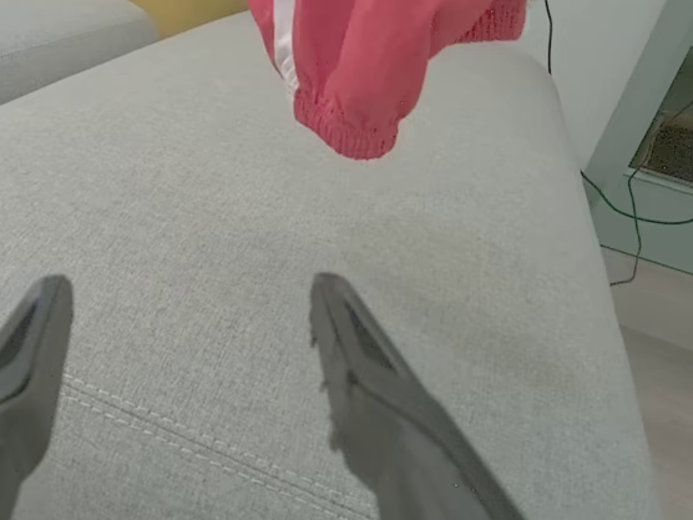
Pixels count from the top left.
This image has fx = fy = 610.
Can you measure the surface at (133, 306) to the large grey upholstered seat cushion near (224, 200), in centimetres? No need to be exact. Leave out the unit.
12
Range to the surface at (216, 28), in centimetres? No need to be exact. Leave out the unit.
86
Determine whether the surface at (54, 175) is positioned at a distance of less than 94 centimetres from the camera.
Yes.
